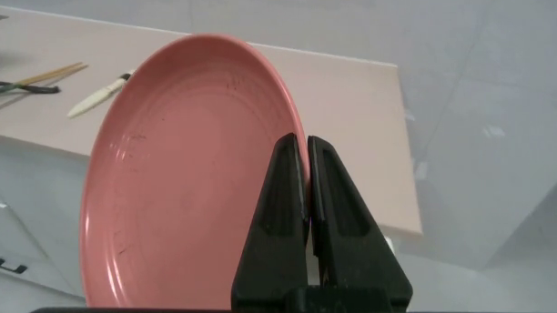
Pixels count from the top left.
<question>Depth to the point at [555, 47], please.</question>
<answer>71.1 cm</answer>
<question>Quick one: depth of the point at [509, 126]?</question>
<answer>84.9 cm</answer>
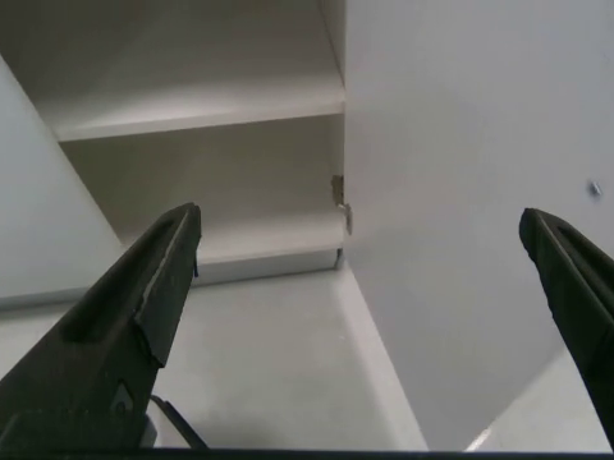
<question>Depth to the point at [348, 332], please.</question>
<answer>71.8 cm</answer>
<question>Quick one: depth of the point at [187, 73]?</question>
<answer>55.7 cm</answer>
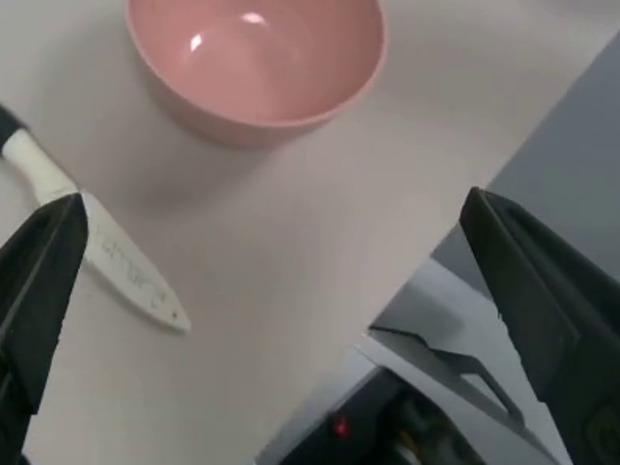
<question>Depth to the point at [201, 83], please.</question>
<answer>33.6 cm</answer>
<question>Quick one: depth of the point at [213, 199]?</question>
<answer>31.3 cm</answer>
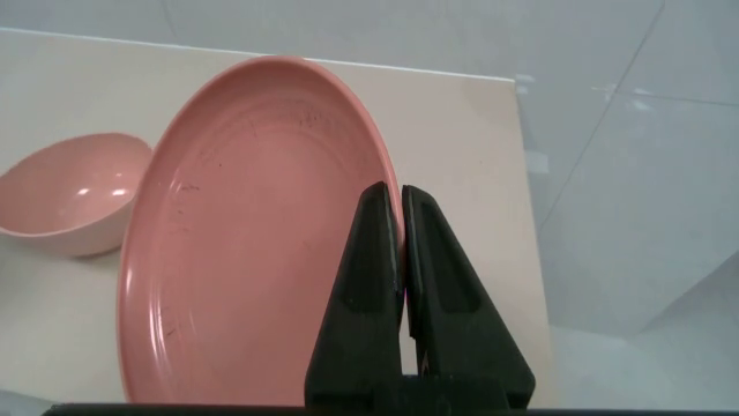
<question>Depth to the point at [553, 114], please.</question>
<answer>67.8 cm</answer>
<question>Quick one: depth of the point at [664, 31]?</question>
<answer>55.2 cm</answer>
